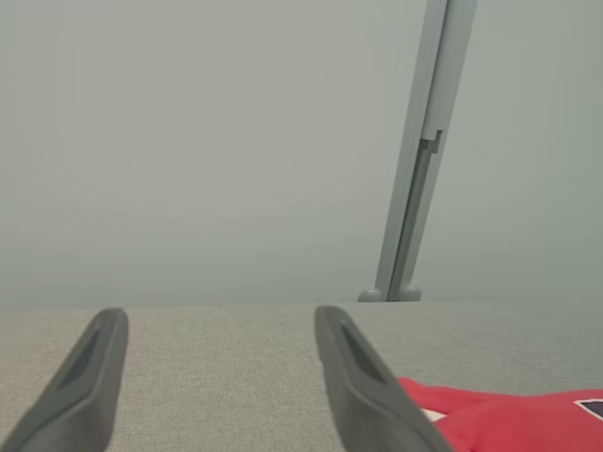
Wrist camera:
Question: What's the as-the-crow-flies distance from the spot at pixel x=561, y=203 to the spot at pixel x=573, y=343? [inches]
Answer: 18 inches

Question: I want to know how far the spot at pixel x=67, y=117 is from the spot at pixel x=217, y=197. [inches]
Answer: 9 inches

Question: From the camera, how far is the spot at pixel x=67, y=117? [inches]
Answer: 25 inches

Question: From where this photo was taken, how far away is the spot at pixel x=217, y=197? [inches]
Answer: 28 inches

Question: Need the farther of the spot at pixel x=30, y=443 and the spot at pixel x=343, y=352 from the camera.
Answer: the spot at pixel x=343, y=352

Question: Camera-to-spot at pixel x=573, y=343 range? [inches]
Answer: 19 inches

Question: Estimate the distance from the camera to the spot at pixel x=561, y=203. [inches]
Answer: 34 inches

